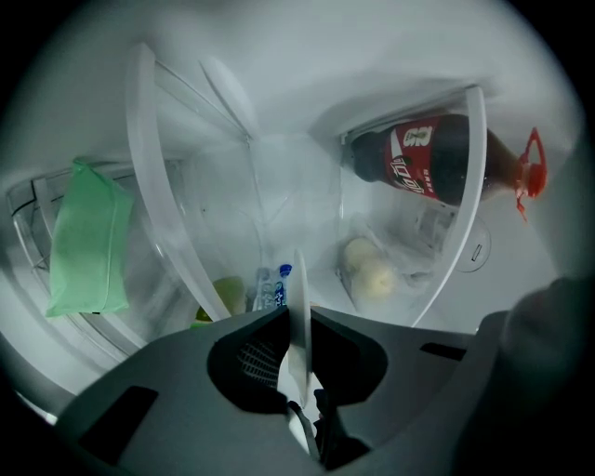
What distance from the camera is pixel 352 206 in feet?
1.142

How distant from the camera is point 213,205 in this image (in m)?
0.298

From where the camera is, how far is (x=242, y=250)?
0.365 meters

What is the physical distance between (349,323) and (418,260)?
1.032 ft

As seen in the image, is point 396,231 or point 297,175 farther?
point 396,231

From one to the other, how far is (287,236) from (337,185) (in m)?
0.180

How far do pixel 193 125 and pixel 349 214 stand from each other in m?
0.363

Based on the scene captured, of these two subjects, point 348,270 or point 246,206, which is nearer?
point 246,206

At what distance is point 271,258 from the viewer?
393mm

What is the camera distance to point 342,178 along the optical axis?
310 mm

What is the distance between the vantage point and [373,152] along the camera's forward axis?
0.182 metres

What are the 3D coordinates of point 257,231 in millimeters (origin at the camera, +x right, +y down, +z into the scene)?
(-97, -16, 346)

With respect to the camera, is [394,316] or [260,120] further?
[394,316]

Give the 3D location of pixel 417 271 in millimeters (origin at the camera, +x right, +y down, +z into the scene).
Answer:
(269, 74, 249)

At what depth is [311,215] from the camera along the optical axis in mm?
348

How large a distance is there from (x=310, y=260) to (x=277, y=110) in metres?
0.368

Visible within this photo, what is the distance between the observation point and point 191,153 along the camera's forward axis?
229 mm
